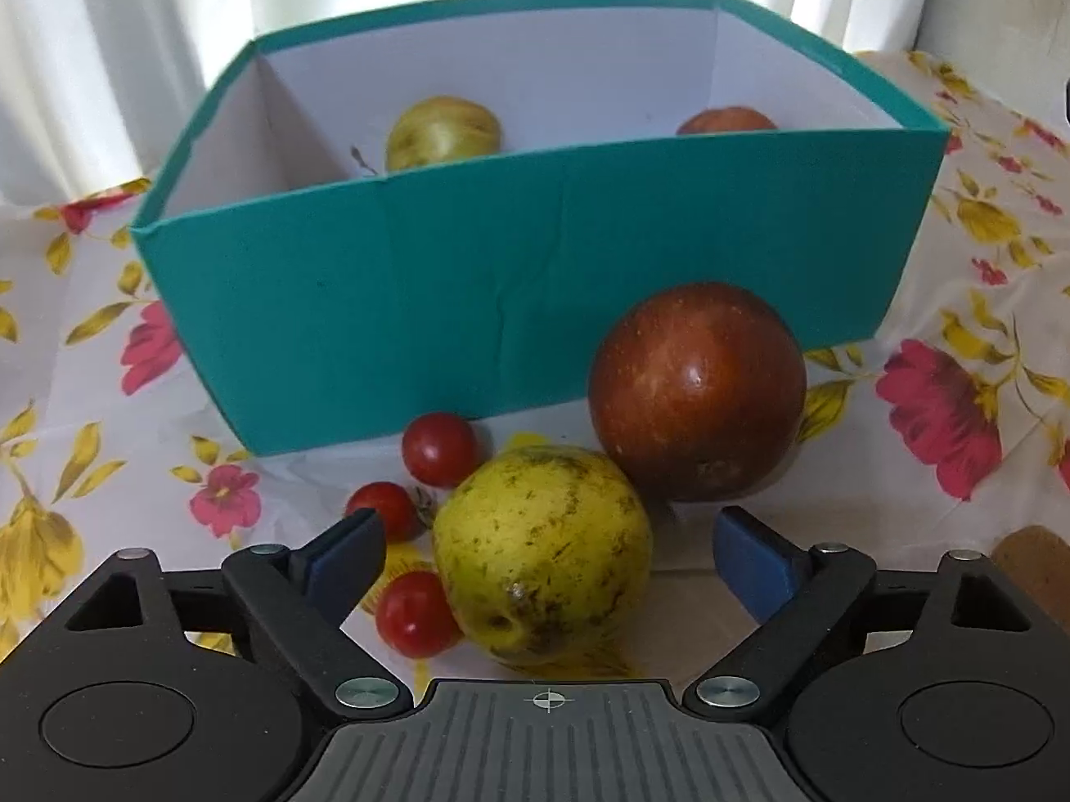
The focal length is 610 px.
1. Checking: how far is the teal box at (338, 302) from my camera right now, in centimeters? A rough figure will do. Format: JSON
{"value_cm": 18}
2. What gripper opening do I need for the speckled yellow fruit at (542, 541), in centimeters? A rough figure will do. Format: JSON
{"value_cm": 5}
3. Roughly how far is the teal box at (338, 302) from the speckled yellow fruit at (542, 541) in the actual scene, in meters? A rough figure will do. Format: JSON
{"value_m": 0.09}
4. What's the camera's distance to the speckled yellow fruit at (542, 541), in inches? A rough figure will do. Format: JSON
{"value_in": 5}
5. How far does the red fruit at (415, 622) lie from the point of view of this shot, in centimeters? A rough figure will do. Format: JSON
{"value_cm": 16}
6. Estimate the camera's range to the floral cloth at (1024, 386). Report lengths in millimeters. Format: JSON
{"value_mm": 240}
